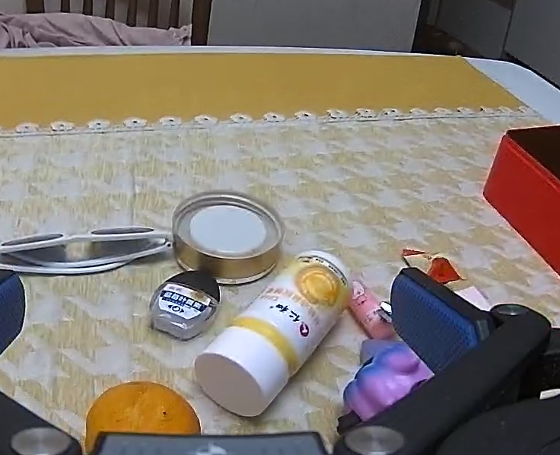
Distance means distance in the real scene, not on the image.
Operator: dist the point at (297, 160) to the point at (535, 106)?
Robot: about 40.6 cm
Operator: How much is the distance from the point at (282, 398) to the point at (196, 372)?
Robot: about 5.3 cm
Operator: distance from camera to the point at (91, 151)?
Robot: about 48.1 cm
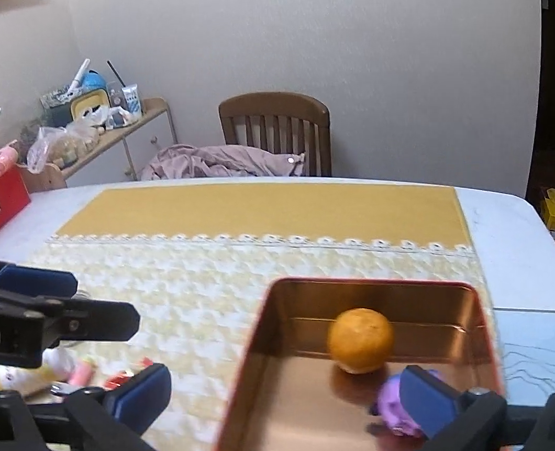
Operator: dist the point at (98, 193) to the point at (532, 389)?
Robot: about 82.2 cm
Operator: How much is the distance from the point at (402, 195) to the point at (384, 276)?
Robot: about 19.8 cm
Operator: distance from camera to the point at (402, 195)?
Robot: about 57.7 cm
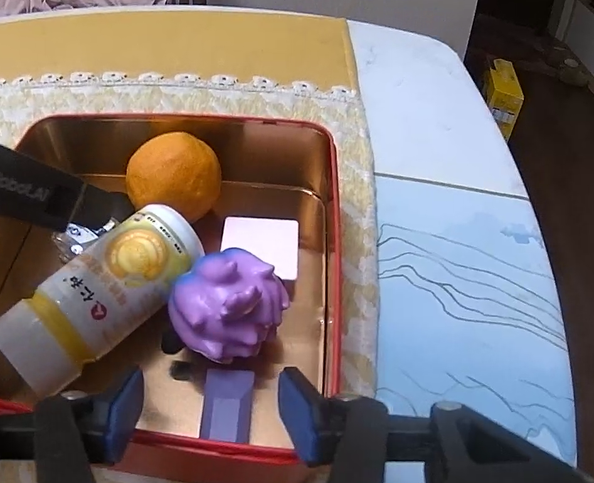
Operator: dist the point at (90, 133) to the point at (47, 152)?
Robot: about 3.2 cm
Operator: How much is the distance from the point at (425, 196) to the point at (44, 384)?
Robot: about 27.0 cm
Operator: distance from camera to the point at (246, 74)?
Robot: about 41.0 cm
